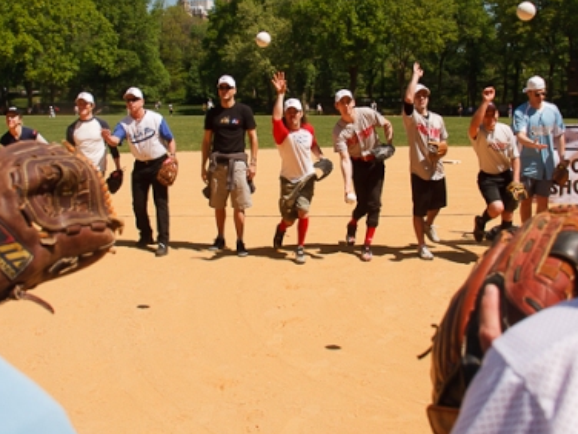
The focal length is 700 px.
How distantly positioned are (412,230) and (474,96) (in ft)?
233

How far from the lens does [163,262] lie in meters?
9.71

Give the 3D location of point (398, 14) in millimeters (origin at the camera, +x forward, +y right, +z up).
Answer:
(71804, 11374, 20938)

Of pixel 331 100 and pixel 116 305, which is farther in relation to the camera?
pixel 331 100

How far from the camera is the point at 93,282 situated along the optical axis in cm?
867

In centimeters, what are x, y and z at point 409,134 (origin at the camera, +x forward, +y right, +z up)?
(983, 169, 116)

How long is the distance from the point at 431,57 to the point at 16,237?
80.5m

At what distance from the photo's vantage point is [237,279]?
8896 millimetres

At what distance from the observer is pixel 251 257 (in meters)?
9.97

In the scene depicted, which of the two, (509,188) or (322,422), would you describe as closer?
(322,422)

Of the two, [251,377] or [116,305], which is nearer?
[251,377]

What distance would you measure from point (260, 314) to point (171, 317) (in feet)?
3.12

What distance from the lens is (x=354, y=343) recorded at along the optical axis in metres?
6.69

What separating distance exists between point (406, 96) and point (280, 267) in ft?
9.43

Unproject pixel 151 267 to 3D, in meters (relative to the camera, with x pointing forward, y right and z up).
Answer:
(9.48, -1.88, -0.68)

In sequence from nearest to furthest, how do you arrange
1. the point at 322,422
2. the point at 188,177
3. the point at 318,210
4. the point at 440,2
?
the point at 322,422, the point at 318,210, the point at 188,177, the point at 440,2

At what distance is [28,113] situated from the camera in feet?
245

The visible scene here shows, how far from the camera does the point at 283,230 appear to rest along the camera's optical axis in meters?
10.2

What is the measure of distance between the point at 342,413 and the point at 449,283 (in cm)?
375

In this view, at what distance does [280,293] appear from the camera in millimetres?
8302

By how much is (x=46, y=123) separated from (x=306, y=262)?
141 ft

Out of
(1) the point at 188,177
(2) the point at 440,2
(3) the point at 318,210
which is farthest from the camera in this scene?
(2) the point at 440,2

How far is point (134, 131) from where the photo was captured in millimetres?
10314
